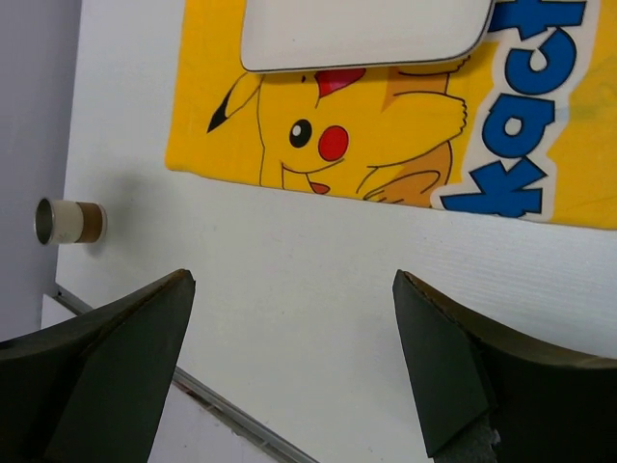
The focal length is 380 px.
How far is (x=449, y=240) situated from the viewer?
1.016ft

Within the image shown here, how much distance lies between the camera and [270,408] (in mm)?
423

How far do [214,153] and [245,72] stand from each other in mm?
104

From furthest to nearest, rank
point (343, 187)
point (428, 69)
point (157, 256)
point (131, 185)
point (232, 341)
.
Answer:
point (131, 185) > point (157, 256) > point (232, 341) > point (343, 187) > point (428, 69)

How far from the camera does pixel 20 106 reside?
0.696 metres

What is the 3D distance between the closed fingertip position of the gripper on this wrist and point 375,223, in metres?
0.212

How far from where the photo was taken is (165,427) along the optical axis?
532 mm

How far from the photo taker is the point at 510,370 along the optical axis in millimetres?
66

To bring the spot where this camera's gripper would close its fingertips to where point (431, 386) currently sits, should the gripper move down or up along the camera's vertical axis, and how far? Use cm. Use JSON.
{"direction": "down", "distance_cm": 2.6}

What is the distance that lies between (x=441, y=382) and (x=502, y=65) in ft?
0.907

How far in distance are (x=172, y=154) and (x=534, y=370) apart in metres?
0.539

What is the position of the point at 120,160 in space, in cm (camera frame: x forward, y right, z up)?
(61.1, -30.6, 12.5)

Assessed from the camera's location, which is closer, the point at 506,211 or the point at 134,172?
the point at 506,211

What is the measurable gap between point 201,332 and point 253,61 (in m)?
0.335

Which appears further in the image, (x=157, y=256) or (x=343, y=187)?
(x=157, y=256)

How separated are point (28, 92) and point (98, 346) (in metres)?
0.836

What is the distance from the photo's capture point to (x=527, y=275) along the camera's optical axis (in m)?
0.276

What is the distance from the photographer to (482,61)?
294mm

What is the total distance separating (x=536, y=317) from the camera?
273 millimetres

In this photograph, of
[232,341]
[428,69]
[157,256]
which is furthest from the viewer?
[157,256]

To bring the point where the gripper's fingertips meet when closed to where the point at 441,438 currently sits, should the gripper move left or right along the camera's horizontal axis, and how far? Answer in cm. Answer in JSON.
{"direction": "right", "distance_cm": 4.1}

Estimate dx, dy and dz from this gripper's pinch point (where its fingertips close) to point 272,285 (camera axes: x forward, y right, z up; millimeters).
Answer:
(272, -34, -38)

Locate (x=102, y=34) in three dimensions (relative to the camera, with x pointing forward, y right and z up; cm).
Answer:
(64.9, -35.8, 35.3)

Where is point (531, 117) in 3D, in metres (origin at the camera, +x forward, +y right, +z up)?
(0.274, 0.163, 0.088)

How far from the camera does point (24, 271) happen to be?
0.752m

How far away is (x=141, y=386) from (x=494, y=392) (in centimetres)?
9.0

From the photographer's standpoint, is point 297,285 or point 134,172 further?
point 134,172
